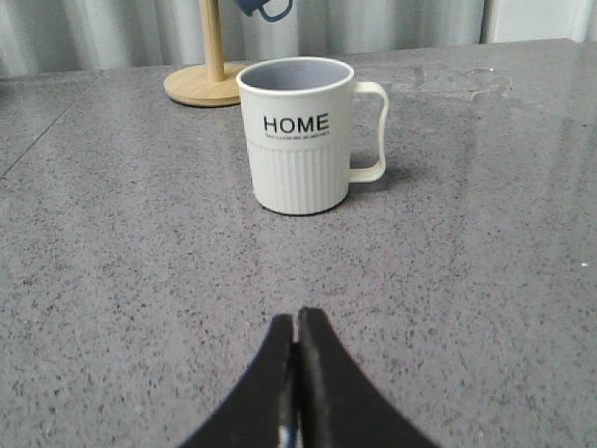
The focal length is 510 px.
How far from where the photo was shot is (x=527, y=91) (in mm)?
558

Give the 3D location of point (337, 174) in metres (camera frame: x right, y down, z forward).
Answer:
(0.028, -0.035, 0.362)

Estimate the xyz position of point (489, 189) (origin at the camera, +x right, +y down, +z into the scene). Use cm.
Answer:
(14.7, -2.7, 39.0)

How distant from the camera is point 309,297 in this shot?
300mm

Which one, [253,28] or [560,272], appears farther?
[253,28]

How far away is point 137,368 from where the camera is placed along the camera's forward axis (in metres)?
0.26

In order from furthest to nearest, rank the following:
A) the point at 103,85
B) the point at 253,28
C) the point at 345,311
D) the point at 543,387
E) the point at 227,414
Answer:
the point at 253,28 > the point at 103,85 > the point at 345,311 > the point at 543,387 > the point at 227,414

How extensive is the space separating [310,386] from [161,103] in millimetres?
569

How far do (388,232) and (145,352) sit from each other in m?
0.17

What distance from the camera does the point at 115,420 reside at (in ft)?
0.79

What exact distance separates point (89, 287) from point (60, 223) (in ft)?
0.30

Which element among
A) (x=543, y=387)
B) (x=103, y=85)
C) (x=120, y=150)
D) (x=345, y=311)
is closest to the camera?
(x=543, y=387)

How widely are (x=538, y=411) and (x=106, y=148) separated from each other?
0.43 meters

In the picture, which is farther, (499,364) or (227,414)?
(499,364)

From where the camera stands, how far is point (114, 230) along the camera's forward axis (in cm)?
37.4

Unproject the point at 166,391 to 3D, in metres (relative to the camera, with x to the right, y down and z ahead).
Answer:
(-0.064, 0.081, 0.250)

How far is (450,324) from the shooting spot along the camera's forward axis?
0.28 meters

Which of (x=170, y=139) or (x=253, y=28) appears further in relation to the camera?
(x=253, y=28)

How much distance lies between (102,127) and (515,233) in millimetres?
427

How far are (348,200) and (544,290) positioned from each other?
0.15 metres

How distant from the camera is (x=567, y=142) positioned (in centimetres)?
44.7

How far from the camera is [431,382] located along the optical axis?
245 millimetres

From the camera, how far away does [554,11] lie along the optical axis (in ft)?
2.32
